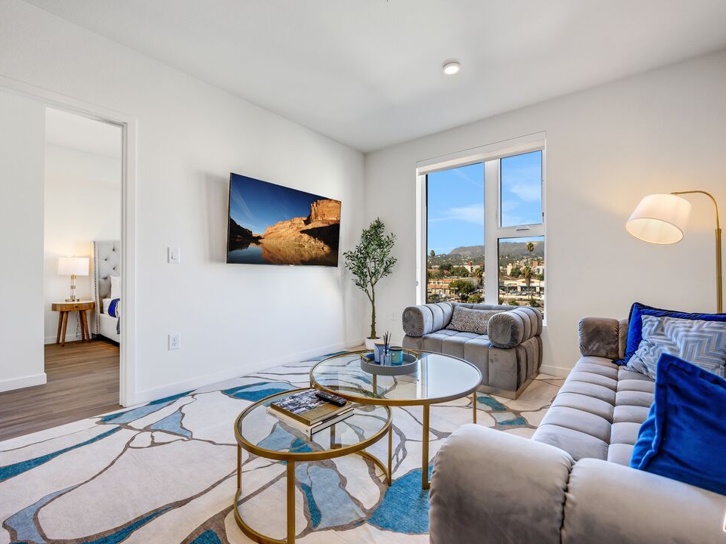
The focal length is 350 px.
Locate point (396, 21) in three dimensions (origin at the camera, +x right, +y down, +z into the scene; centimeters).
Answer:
(23, -164, 226)

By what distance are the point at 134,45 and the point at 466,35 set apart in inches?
94.0

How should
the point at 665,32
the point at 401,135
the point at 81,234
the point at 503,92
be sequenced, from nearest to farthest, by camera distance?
the point at 665,32
the point at 503,92
the point at 401,135
the point at 81,234

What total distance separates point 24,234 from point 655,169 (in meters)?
5.39

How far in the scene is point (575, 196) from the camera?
10.1 feet

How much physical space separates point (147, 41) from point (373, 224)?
9.25 ft

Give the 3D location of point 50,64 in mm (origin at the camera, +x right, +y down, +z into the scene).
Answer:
(-1992, -1329, 2312)

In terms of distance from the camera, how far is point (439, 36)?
7.85 feet

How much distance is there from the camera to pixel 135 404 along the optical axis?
8.65 feet

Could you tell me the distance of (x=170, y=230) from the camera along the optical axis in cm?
289

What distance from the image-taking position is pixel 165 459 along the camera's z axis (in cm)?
187

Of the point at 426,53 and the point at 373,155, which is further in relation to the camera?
the point at 373,155

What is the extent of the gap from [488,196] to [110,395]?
3.93 meters

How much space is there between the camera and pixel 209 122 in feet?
10.2

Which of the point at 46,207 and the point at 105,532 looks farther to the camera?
the point at 46,207

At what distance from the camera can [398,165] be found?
439 cm

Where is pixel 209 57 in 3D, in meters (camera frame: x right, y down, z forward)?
(-1.17, -1.65, 2.73)

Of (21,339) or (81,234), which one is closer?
(21,339)

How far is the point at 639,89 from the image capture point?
2.78m

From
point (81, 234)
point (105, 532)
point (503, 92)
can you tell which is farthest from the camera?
point (81, 234)

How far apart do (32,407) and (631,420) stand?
370cm

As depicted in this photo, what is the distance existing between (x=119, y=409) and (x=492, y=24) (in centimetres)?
370

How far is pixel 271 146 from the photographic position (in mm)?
3601
